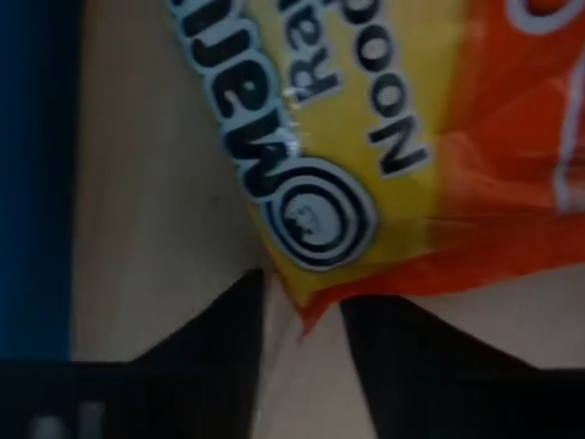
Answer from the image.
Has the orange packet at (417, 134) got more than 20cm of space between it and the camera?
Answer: No
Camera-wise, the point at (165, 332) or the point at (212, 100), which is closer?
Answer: That's the point at (212, 100).
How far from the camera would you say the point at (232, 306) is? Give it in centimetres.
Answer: That's 8.1cm.
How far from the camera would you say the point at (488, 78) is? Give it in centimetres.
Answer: Its depth is about 6.3cm.
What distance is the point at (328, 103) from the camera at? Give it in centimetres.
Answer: Looks like 6.7cm.
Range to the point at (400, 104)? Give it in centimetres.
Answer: The camera is 6.5cm from the point at (400, 104).
